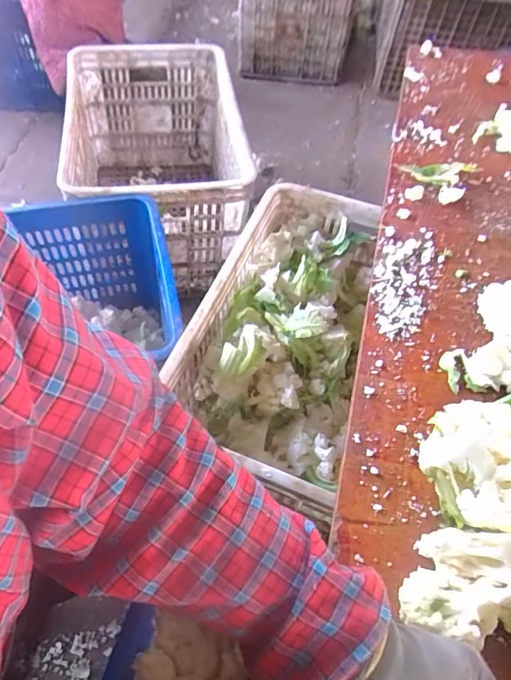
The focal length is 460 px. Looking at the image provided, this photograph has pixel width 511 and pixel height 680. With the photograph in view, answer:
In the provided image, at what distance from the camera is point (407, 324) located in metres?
0.593

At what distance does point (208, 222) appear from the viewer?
0.916 meters

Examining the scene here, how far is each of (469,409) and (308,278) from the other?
14.90 inches

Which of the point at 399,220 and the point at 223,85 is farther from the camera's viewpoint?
the point at 223,85

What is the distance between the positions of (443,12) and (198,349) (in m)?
1.261

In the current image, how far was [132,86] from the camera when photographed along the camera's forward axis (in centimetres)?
115.7

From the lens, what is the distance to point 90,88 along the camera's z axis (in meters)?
1.156

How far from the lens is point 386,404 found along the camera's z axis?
20.50 inches

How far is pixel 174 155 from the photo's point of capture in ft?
4.301

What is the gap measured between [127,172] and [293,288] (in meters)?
0.769

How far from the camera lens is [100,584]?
0.259 metres

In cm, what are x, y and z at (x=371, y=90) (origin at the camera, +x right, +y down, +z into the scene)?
(34.1, -74.1, 157.9)

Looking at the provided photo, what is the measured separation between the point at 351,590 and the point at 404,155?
70.4 cm

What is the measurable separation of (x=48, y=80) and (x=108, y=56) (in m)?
0.425

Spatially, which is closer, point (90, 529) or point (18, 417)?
point (18, 417)

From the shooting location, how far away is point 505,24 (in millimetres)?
1312

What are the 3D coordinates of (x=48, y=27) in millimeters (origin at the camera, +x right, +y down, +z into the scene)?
(-525, -768, 1224)

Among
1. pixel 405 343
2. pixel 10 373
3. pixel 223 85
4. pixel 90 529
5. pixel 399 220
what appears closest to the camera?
pixel 10 373

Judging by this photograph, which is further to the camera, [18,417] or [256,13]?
[256,13]

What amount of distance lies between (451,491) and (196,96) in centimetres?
113.6

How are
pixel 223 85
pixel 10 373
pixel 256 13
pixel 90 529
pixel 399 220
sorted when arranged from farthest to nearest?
pixel 256 13
pixel 223 85
pixel 399 220
pixel 90 529
pixel 10 373

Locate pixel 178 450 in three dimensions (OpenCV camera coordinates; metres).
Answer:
(-0.048, 0.070, 0.274)

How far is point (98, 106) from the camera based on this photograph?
3.896 feet
